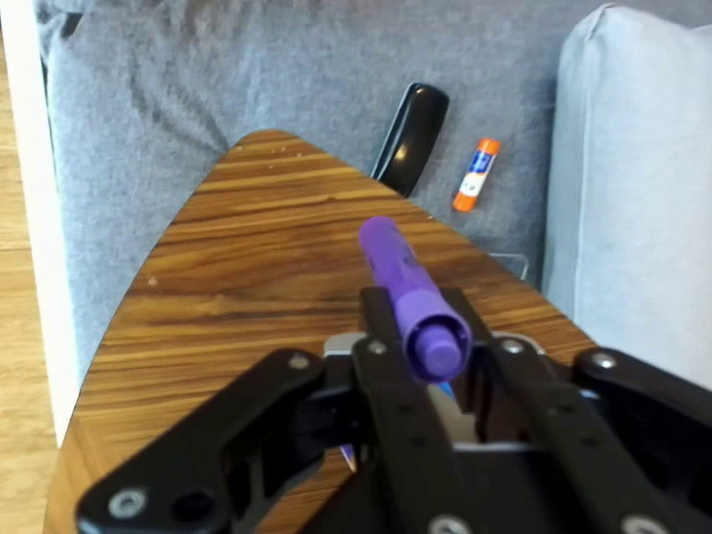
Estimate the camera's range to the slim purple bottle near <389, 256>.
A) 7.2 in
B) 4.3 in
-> A
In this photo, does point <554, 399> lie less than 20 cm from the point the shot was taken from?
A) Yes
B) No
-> A
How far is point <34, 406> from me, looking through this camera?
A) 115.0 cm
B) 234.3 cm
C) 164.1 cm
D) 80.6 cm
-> A
